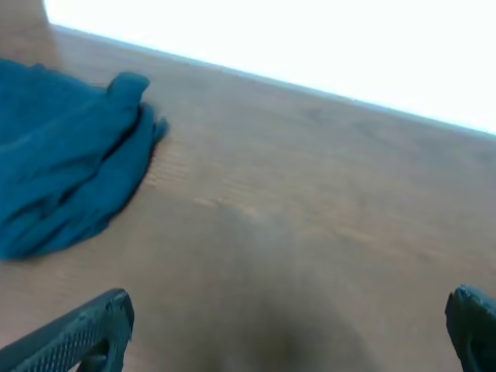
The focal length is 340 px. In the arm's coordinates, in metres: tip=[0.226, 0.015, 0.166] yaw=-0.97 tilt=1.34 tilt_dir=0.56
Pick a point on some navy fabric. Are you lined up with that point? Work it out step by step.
Navy fabric: pixel (57, 134)
Where the gripper would land if lowered straight down: below the picture
Error right in the picture: about -0.203 m
Error up in the picture: about 0.223 m
Picture right, in the arm's axes = (cos(yaw), sin(yaw)) = (cos(-0.97), sin(-0.97)) = (0.565, -0.825)
Picture up, in the arm's axes = (-sin(yaw), cos(yaw)) = (0.825, 0.565)
Move = error right * picture right + error up * picture up = -0.203 * (0.565, -0.825) + 0.223 * (0.825, 0.565) = (0.069, 0.293) m
New position = tip + move = (0.226, 0.015) + (0.069, 0.293) = (0.295, 0.308) m
Distance to move = sqrt(0.069^2 + 0.293^2) = 0.301 m
Lined up (within 0.02 m)? 0.301 >= 0.02, so no
